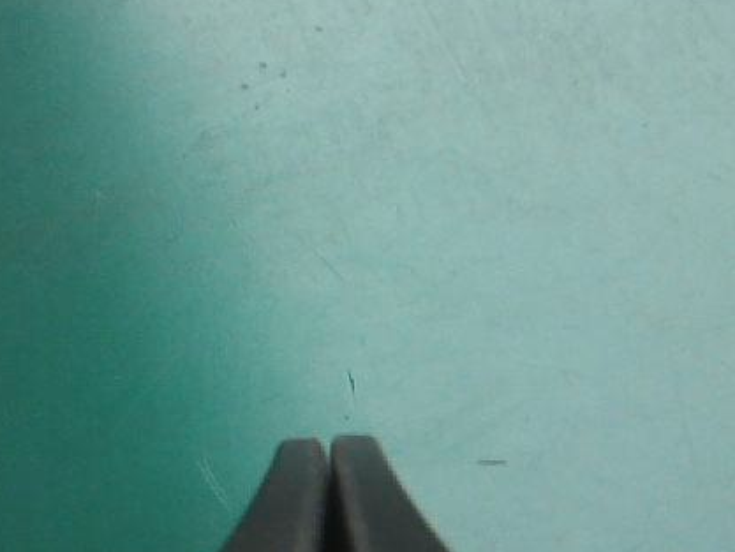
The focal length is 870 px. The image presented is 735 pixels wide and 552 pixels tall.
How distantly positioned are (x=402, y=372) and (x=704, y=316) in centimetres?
10.5

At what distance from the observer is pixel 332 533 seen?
98mm

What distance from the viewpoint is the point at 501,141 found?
34.5 cm

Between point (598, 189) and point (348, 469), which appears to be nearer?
point (348, 469)

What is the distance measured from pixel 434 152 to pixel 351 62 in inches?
2.29

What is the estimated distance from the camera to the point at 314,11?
382 mm

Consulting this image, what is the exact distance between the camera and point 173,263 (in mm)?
322

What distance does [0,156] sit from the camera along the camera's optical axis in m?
0.347

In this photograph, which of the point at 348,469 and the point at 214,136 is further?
the point at 214,136

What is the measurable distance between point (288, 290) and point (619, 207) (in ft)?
0.414

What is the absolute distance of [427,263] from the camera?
0.320 metres

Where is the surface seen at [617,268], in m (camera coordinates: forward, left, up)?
(0.317, -0.089, 0.003)

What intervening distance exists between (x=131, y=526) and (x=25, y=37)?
8.81 inches

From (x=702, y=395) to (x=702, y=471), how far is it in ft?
0.084

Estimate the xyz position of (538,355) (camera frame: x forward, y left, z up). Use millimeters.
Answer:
(301, -58, -27)

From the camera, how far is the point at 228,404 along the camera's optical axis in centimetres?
29.5

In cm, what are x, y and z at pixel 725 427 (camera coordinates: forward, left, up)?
(28.9, -11.4, -4.9)

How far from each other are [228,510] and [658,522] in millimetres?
133

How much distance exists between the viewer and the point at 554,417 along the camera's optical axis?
0.291 metres

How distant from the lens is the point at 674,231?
12.73 inches

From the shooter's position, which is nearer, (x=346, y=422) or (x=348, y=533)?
(x=348, y=533)
